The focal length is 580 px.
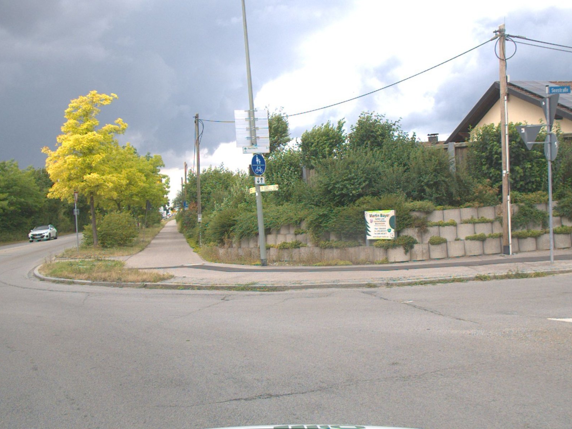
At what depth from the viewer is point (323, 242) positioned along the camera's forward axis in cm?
1653

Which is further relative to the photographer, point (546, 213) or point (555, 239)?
point (546, 213)

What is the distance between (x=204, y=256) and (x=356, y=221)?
859 centimetres

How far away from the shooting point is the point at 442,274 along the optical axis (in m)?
11.8

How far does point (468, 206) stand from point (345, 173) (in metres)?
3.48

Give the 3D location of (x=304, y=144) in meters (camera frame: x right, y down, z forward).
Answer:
(0.60, -2.17, 18.82)

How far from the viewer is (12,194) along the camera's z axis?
61.7 metres

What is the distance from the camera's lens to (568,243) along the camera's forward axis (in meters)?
15.0

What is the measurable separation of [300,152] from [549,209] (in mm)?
7797

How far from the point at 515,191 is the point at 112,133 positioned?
20.2 meters

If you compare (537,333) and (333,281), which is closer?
(537,333)

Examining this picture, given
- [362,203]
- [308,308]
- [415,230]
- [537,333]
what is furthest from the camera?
[362,203]

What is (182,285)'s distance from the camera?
1328 centimetres

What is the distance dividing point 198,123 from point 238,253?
11763 mm

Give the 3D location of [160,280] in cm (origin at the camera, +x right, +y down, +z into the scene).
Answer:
(-303, 152, 1399)

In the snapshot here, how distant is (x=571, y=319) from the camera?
721 cm

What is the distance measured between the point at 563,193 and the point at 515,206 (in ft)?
3.96

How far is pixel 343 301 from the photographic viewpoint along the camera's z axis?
9702 mm

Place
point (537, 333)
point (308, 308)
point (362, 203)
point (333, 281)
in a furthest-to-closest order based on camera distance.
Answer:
point (362, 203) → point (333, 281) → point (308, 308) → point (537, 333)

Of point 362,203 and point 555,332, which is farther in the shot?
point 362,203

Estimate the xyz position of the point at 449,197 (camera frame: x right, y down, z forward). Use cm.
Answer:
(440, -42, 1551)

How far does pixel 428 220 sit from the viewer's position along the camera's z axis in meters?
14.8

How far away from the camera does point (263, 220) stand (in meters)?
18.9
